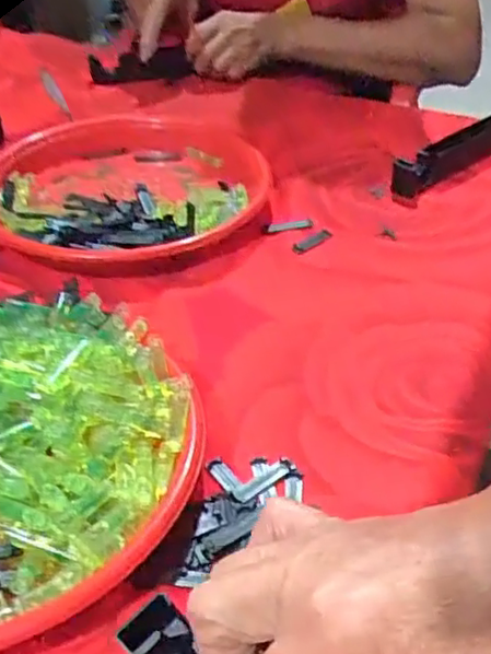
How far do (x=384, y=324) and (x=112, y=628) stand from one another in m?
0.290

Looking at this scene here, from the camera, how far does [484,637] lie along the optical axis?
0.645 feet

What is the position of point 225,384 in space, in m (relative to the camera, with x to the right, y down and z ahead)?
(-0.013, 0.038, 0.466)

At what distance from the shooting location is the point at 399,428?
437 mm

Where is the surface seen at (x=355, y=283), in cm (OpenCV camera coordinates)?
(8.8, -3.4, 56.0)

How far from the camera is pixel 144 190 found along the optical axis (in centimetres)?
63.1

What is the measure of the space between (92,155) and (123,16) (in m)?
0.231

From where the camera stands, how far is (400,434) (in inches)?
17.06

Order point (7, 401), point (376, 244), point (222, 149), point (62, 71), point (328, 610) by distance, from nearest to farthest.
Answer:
point (328, 610), point (7, 401), point (376, 244), point (222, 149), point (62, 71)

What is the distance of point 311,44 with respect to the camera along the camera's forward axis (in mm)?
872

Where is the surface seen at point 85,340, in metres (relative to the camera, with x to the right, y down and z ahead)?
(-0.095, 0.009, 0.429)

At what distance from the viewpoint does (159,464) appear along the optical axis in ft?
1.262

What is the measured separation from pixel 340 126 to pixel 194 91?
0.585ft

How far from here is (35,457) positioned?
38.5cm

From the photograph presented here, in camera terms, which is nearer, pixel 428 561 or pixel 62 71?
pixel 428 561

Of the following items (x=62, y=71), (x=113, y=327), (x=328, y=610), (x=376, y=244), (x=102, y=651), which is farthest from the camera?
(x=62, y=71)

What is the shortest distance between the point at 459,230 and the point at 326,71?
12.54 inches

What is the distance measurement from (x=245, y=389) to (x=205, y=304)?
0.311 feet

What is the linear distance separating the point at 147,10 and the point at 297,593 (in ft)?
2.355

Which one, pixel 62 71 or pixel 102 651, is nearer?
pixel 102 651

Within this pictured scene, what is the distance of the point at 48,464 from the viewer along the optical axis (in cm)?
38.0

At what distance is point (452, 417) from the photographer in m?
0.446

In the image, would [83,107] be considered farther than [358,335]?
Yes
